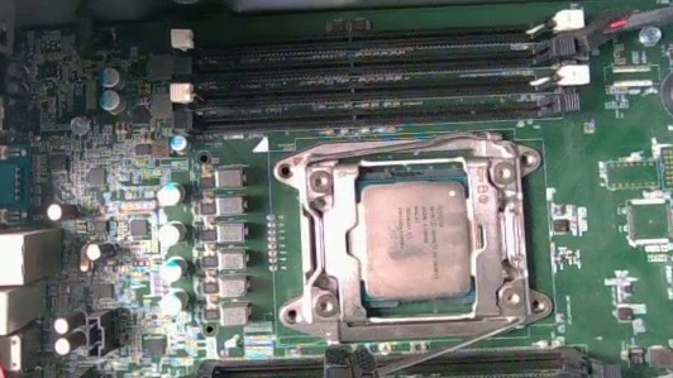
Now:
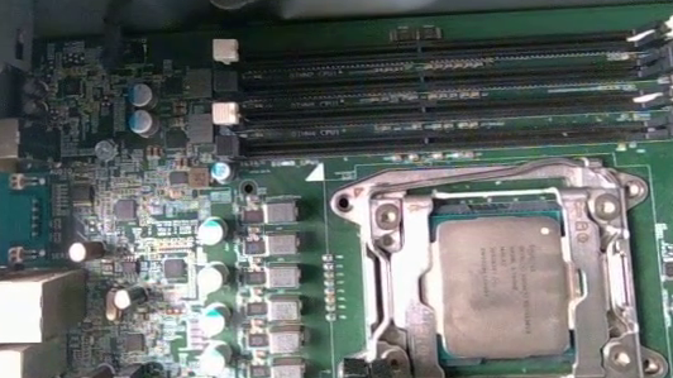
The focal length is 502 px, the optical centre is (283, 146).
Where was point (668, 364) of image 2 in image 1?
[553, 304]
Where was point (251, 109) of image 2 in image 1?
[206, 90]
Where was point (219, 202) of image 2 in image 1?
[178, 170]
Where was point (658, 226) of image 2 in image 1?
[549, 190]
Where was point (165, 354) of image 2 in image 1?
[131, 301]
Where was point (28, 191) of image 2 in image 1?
[11, 161]
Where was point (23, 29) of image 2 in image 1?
[6, 20]
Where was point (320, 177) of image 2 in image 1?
[265, 149]
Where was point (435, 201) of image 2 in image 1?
[361, 169]
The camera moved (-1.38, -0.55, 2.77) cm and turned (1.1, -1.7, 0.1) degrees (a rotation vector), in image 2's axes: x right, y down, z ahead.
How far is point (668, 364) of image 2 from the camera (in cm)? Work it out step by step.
In image 1: (553, 304)
Lens distortion: small
With the camera's turn undone = (553, 304) rotated by (-1.1, 1.7, -0.1) degrees = (575, 317)
Disparity in x = 575 - 668 = -93 px
Pixels from centre = 575 - 283 = 292 px
Depth = (focal length * move right - pixels from centre * move ahead) / disparity = (502 * (-1.38) - 292 * 2.77) / (-93) = (-692.76 - 808.84) / (-93) = -1501.6 / (-93) = 16.1 cm
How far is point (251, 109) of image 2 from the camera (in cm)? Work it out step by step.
In image 1: (206, 90)
Lens distortion: small
With the camera's turn undone = (206, 90) rotated by (-1.1, 1.7, -0.1) degrees = (221, 100)
Disparity in x = 221 - 251 = -30 px
Pixels from centre = 221 - 283 = -62 px
Depth = (focal length * move right - pixels from centre * move ahead) / disparity = (502 * (-1.38) - (-62) * 2.77) / (-30) = (-692.76 - (-171.74)) / (-30) = -521.02 / (-30) = 17.4 cm
